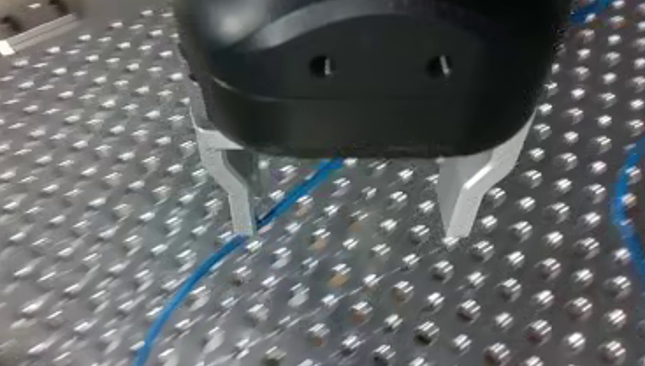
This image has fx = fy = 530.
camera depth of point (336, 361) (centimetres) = 21.7
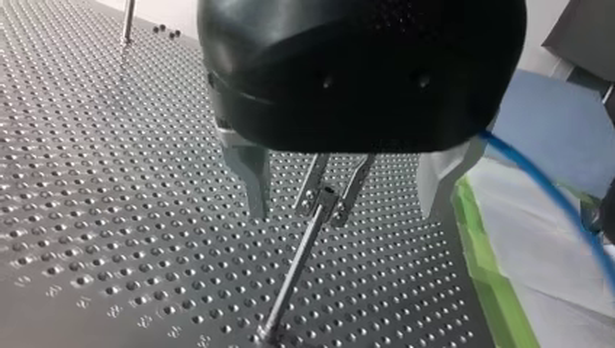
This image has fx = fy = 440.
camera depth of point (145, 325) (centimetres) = 28.3
